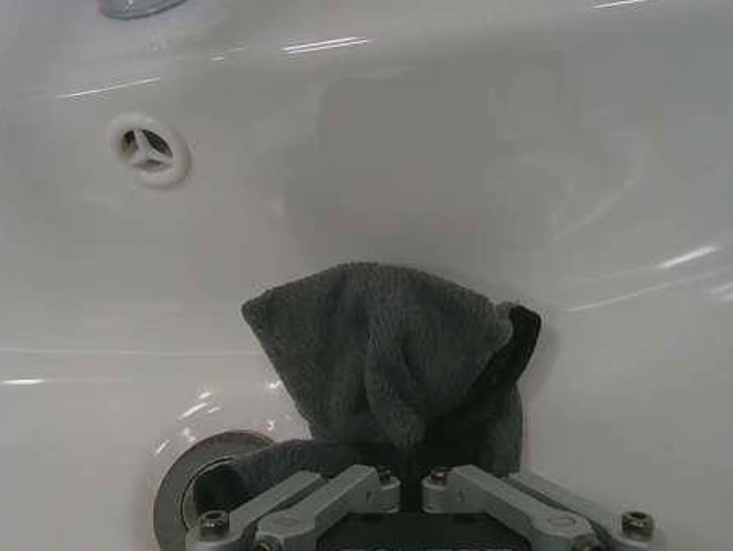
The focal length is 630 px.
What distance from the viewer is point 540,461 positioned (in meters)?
0.23

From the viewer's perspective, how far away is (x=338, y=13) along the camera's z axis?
20.7 centimetres

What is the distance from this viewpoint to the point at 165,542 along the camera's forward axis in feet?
0.81

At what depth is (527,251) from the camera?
230 mm

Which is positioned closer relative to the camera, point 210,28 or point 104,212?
point 210,28

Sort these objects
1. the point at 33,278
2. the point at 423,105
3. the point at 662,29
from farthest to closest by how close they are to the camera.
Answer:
the point at 33,278 → the point at 423,105 → the point at 662,29

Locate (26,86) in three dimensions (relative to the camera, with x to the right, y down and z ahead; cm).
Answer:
(-12.2, -6.8, 23.0)

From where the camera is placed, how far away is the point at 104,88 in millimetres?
220

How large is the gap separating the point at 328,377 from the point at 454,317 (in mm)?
44

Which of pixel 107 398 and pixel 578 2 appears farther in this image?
pixel 107 398

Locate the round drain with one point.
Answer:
[199, 480]

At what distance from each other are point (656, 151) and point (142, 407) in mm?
226

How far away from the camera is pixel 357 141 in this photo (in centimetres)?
21.4

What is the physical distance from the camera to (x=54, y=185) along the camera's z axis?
0.24 metres

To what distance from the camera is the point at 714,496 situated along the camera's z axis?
21.4 cm

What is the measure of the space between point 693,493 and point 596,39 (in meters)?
0.16

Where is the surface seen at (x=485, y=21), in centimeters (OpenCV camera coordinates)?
(3.5, -7.4, 18.8)

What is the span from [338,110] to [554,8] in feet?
0.23

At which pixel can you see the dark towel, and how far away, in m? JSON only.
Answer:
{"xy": [389, 365], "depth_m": 0.187}
